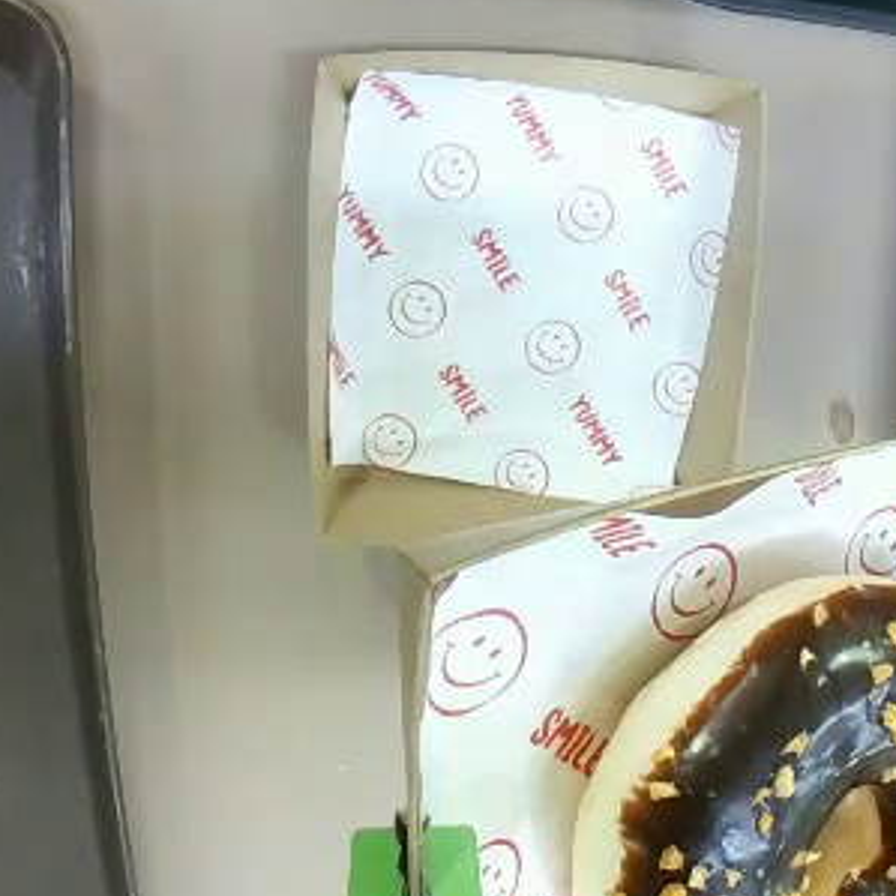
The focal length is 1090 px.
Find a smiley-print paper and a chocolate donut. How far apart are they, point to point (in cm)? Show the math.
Smiley-print paper: pixel (534, 235), depth: about 33.2 cm
Chocolate donut: pixel (840, 696), depth: about 15.5 cm
Difference across the image: about 12.6 cm
Depth difference = 33.2 - 15.5 = 17.7 cm
Distance = sqrt(difference across the image^2 + depth difference^2) = sqrt(12.6^2 + 17.7^2) = 21.7 cm
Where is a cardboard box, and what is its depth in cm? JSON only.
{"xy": [370, 504], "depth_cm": 34.8}
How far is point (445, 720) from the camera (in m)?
0.152
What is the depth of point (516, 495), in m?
0.361
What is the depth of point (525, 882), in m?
0.171
